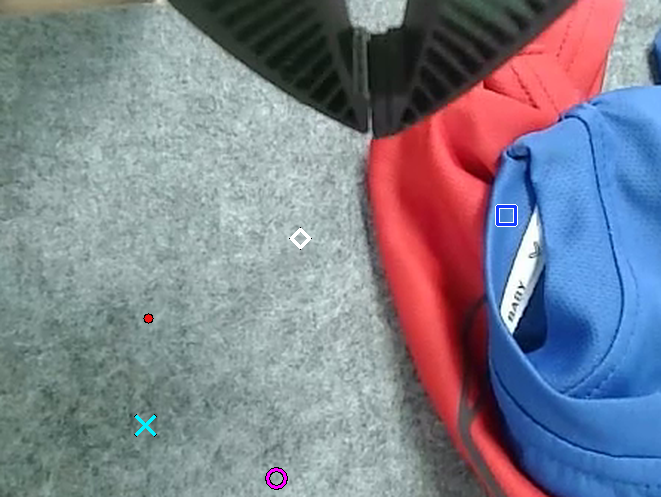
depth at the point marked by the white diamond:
22 cm
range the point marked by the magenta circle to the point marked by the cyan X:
4 cm
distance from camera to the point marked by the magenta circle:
21 cm
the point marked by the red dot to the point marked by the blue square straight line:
11 cm
